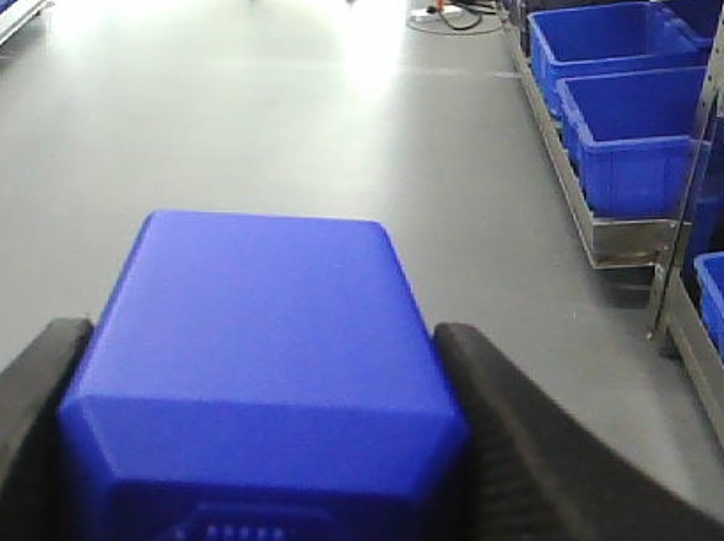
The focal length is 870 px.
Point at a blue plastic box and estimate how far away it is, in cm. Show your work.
Position in the image: (264, 426)
Endpoints: (61, 416), (462, 416)
Apparent size = 462 - 61 = 401 px
True size ≈ 4.3 cm
Depth = focal length × true size / apparent size = 870 × 4.3 / 401 = 9.3 cm
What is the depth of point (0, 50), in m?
3.306
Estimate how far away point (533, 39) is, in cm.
236.3
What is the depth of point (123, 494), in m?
0.085
